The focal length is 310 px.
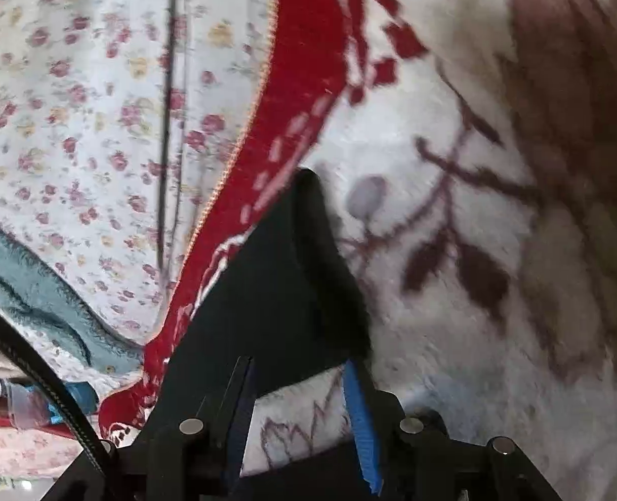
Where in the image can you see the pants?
(273, 293)

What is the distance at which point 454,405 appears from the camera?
0.097 m

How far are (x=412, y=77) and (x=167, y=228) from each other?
13.49 inches

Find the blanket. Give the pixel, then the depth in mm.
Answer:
(521, 308), 88 mm

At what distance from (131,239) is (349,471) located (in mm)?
401

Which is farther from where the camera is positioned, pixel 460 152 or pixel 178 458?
pixel 460 152

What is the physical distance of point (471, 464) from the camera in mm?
61

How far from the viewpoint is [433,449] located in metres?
0.064

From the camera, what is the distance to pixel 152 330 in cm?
53.7

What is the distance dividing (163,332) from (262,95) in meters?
0.425

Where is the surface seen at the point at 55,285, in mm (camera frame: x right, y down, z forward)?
(-493, 52, 462)

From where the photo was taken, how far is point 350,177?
0.545 feet

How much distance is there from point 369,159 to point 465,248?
2.86 inches

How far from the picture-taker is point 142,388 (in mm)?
666

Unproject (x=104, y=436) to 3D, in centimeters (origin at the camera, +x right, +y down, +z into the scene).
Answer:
(-66.0, 58.2, 71.3)

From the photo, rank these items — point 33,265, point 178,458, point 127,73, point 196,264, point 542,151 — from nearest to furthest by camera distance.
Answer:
point 178,458 → point 542,151 → point 127,73 → point 196,264 → point 33,265

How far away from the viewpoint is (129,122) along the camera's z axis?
0.951 feet

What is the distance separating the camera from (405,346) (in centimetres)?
11.7

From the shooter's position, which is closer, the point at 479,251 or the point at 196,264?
the point at 479,251
